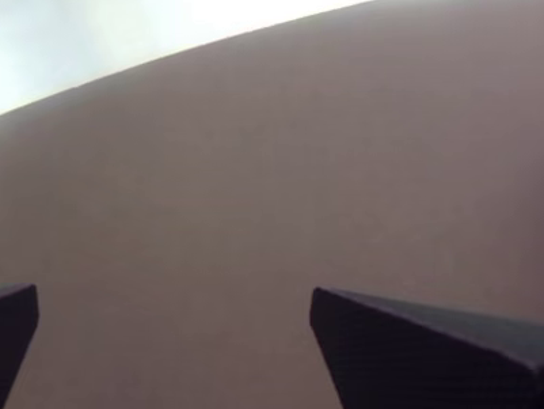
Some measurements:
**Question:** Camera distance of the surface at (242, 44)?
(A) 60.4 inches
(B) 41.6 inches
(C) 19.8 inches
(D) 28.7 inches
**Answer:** C

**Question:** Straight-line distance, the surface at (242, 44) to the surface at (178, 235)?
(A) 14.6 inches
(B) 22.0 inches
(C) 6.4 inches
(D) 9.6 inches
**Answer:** D

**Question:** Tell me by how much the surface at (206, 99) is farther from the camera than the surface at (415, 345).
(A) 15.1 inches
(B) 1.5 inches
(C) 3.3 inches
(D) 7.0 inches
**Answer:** A

